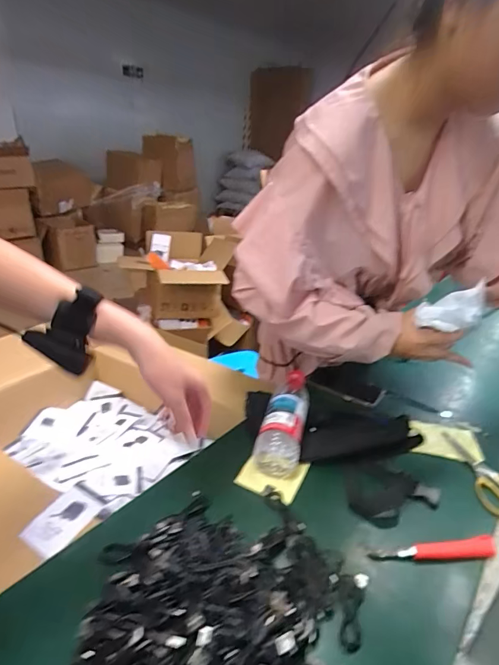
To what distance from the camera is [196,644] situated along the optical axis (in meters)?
0.346

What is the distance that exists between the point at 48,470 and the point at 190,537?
442 mm

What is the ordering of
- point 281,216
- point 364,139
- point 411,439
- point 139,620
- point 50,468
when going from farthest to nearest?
point 50,468
point 411,439
point 281,216
point 364,139
point 139,620

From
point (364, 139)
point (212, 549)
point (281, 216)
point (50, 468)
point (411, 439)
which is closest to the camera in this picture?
point (212, 549)

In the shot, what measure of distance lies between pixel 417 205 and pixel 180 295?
157.0cm

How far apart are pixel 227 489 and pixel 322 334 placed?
27.7cm

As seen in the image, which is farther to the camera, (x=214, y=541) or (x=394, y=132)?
(x=394, y=132)

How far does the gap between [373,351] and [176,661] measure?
467 millimetres

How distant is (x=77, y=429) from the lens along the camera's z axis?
0.932 meters

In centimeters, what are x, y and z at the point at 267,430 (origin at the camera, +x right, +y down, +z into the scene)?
(2.6, 14.7, 58.7)

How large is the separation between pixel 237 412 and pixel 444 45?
702 millimetres

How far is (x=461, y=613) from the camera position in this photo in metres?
0.436

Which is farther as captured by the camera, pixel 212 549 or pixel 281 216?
pixel 281 216

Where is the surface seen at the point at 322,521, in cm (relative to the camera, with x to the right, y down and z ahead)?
(9.8, 25.2, 52.3)

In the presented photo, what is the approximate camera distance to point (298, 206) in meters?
0.588

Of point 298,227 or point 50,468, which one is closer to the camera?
point 298,227

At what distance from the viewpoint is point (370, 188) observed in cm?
58.2

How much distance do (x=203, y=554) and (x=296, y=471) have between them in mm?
207

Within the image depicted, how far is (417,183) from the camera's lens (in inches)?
27.09

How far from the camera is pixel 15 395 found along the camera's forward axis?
3.373ft

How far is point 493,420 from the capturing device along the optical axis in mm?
781

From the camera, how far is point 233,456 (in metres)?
0.613

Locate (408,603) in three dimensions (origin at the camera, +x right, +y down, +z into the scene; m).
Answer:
(0.178, 0.304, 0.440)
